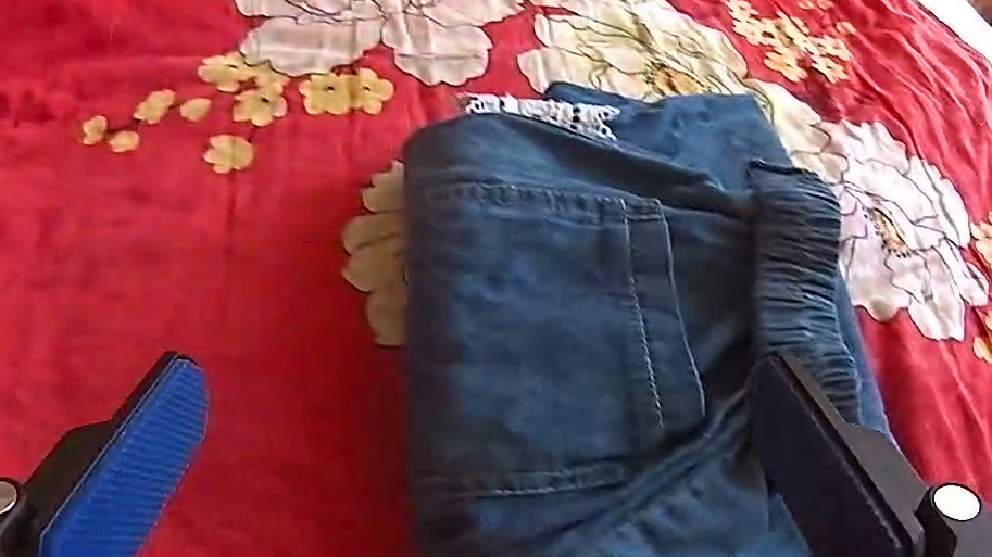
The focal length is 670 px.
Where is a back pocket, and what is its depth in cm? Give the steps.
Position in the image: (548, 355)
Endpoints: (407, 338), (686, 338)
Apparent size = 686 - 407 = 279 px
Actual size: about 8.7 cm
Depth = focal length * actual size / apparent size = 670 * 8.7 / 279 = 20.9 cm
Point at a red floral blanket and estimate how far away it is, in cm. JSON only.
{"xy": [125, 125], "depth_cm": 29.6}
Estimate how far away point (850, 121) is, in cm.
35.8
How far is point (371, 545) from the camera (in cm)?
18.6
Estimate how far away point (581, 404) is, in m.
0.18
